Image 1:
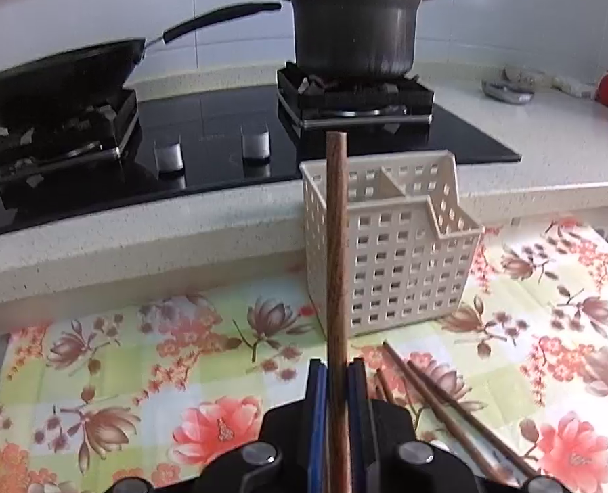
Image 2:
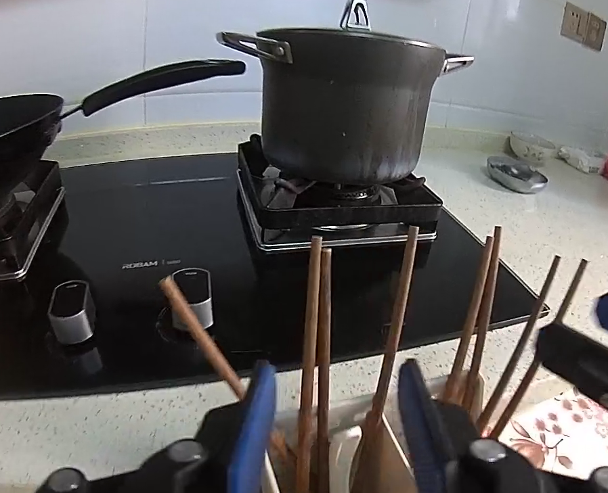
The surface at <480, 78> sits 31.1 in from the camera.
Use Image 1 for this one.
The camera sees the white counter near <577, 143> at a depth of 23.5 in.
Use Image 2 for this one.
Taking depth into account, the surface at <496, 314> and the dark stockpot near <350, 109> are 9.5 in apart.
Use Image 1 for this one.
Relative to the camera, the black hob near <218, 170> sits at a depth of 18.2 in.
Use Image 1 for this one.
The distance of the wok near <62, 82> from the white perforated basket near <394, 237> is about 17.1 in.
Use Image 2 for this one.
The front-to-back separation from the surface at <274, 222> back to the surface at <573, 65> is 16.1 in.
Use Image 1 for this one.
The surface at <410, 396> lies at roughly 12.9 in from the camera.
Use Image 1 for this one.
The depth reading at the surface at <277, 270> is 17.2 in.
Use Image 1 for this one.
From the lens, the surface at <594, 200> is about 18.8 in away.
